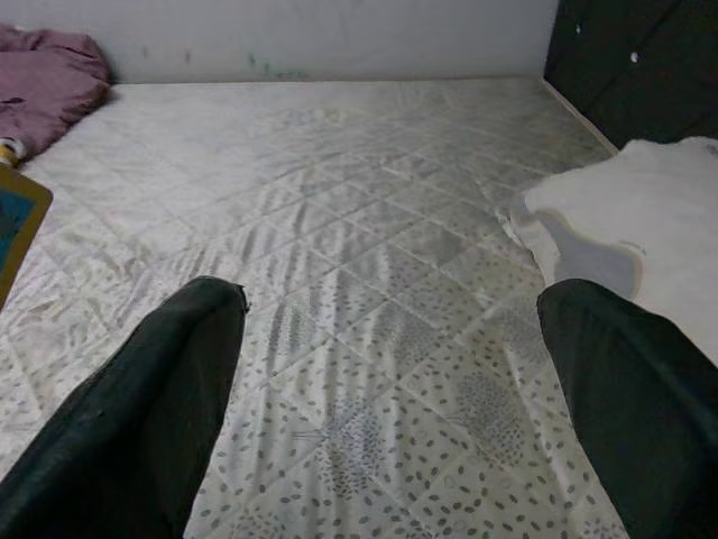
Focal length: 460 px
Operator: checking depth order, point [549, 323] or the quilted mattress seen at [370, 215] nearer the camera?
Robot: Closer: point [549, 323]
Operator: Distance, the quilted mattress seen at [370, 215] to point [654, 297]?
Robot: Straight line: 44.4 centimeters.
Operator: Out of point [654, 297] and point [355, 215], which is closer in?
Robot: Point [654, 297] is nearer the lens.
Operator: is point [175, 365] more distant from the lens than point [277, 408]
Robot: Nope.
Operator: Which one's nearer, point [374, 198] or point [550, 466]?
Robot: Point [550, 466].
